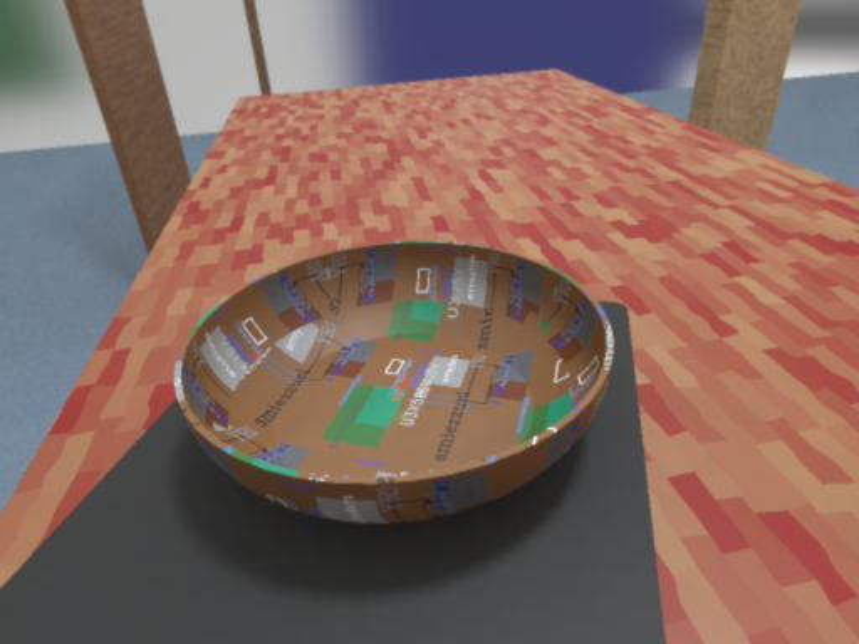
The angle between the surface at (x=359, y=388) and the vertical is 90 degrees.
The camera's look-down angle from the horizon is 31 degrees.
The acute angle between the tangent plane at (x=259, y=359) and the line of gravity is 46 degrees.
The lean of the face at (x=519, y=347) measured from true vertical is 55 degrees.
